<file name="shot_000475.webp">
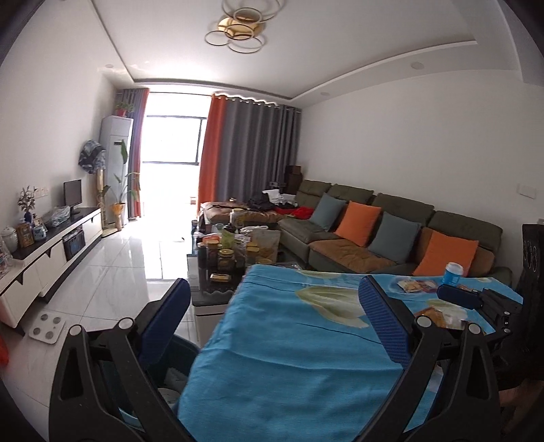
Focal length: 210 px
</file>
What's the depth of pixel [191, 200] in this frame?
Pixel [191, 200] lies at roughly 3.69 metres from the camera.
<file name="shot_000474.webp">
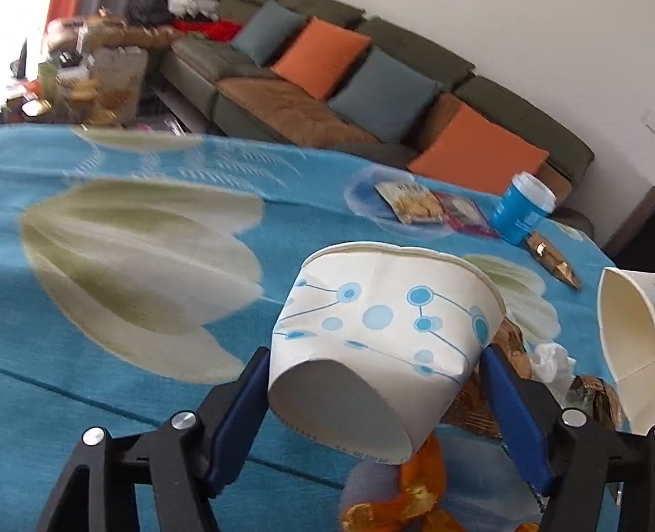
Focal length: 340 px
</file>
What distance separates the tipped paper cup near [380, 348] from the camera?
Seen from the camera, the tipped paper cup near [380, 348] lies at a depth of 0.09 metres.
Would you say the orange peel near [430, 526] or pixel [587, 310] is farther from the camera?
Comparing the orange peel near [430, 526] with pixel [587, 310], the object at greater depth is pixel [587, 310].
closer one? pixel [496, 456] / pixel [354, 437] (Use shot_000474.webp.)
Between pixel [354, 437] and pixel [496, 456], the nearer to the camera turns out to be pixel [354, 437].
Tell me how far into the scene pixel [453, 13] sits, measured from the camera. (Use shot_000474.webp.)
From where the picture was taken, pixel [453, 13] is about 1.37 metres away.
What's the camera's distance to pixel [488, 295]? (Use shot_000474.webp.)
Pixel [488, 295] lies at roughly 0.11 metres from the camera.
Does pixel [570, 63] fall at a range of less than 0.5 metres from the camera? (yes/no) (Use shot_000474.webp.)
no
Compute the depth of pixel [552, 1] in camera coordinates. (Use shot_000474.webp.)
From where the picture was taken, pixel [552, 1] is about 1.01 metres away.
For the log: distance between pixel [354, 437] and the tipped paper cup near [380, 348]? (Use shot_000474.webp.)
Pixel [354, 437] and the tipped paper cup near [380, 348] sit about 0.03 metres from each other.
